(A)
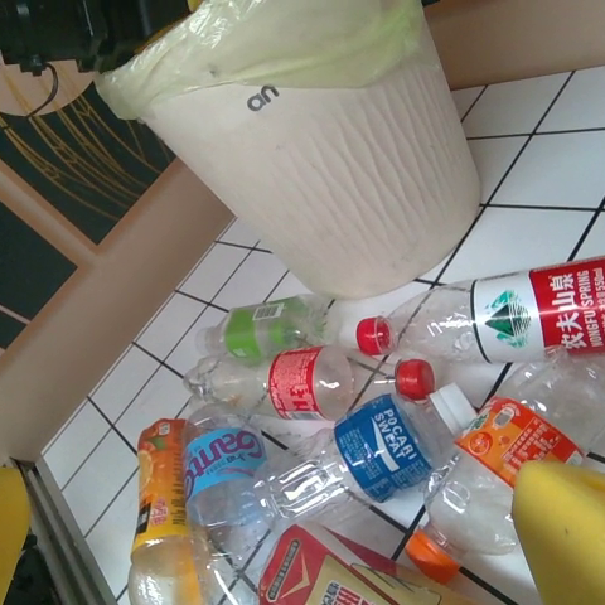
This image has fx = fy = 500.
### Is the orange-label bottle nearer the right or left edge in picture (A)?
left

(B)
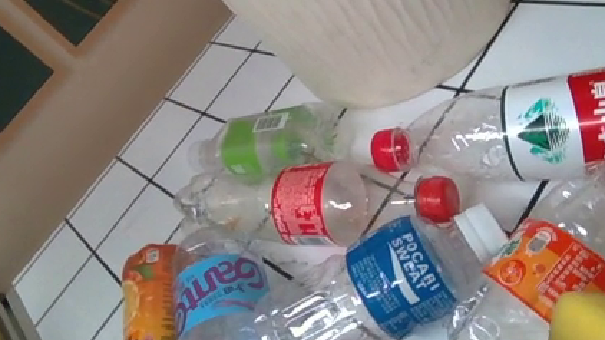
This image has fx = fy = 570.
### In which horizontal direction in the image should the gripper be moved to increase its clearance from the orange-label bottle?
right

